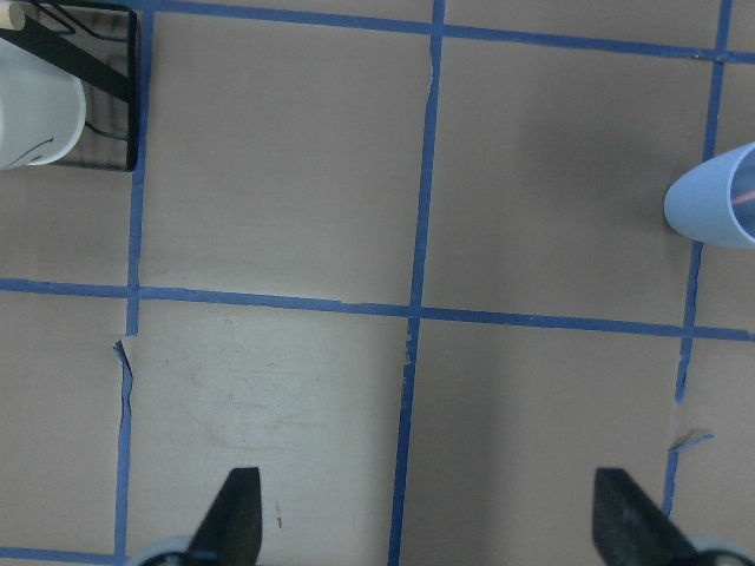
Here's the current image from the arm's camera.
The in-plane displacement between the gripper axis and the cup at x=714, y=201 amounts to 22.3 centimetres right and 9.1 centimetres up.
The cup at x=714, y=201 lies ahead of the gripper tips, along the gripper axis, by 24.2 centimetres.
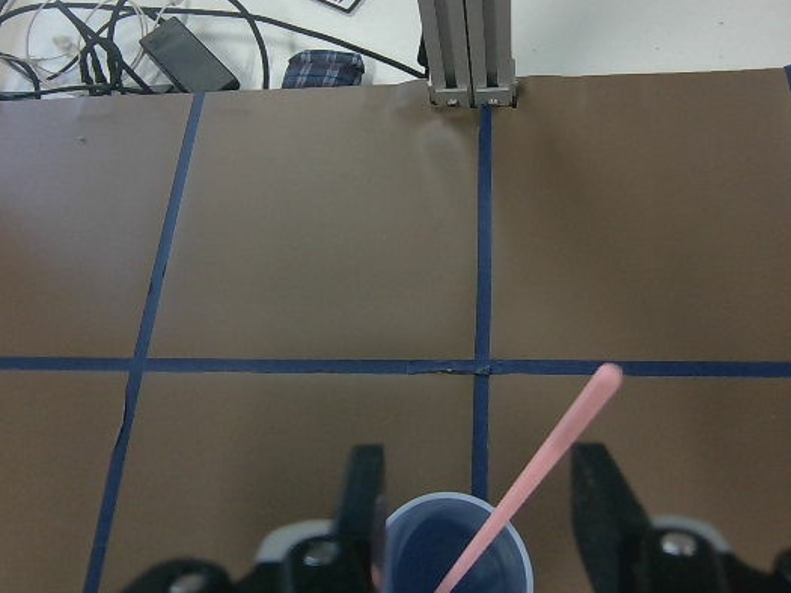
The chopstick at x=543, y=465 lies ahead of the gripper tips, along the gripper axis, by 6.2 centimetres.
